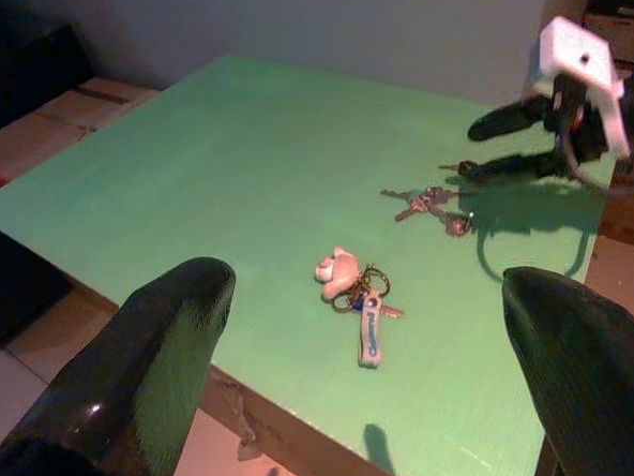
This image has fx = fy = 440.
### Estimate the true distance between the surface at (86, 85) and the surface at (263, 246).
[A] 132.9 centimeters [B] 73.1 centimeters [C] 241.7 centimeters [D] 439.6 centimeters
B

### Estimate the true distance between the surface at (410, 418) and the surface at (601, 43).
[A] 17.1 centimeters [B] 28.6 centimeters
B

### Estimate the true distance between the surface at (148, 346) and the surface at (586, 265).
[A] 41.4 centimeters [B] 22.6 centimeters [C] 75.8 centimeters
A

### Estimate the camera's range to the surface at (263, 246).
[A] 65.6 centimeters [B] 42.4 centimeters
B

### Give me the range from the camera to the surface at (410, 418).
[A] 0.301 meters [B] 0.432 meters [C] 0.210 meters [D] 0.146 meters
A

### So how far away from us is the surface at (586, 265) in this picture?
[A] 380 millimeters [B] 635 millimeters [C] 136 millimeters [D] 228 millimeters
A

